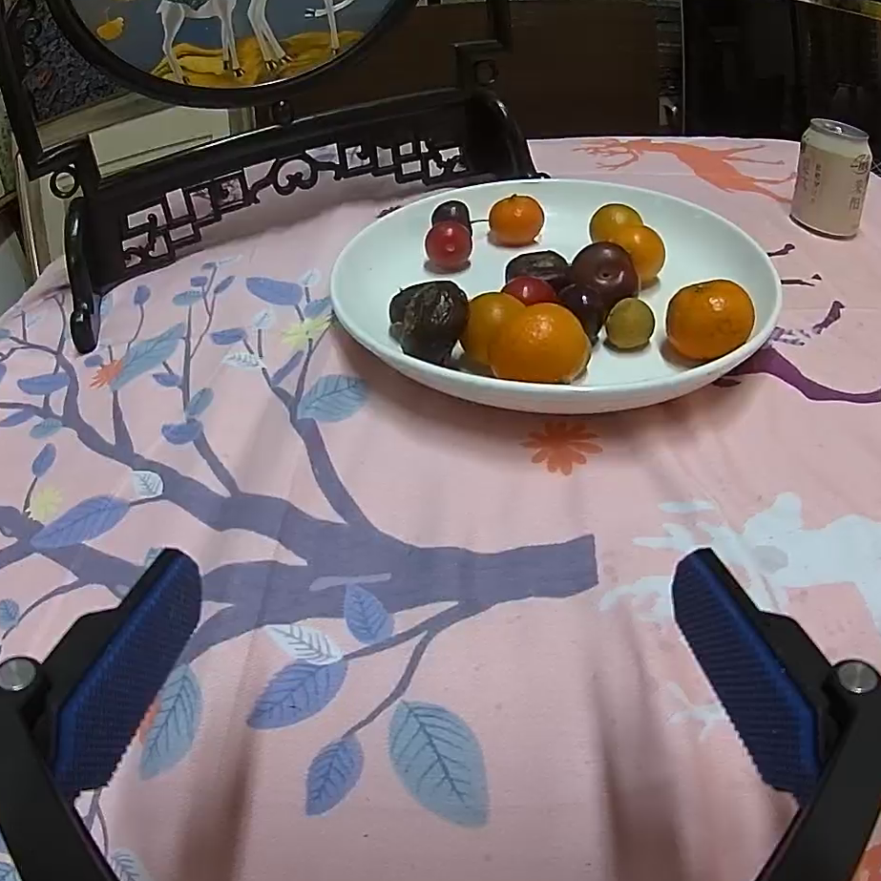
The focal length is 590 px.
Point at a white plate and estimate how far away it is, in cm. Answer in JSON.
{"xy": [707, 246], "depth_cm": 34.3}
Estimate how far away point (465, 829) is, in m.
0.133
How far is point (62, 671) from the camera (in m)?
0.066
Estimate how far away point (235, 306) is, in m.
0.364
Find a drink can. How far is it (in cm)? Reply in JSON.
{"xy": [834, 152], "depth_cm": 35.3}
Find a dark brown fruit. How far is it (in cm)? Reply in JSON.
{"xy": [601, 263], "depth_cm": 29.3}
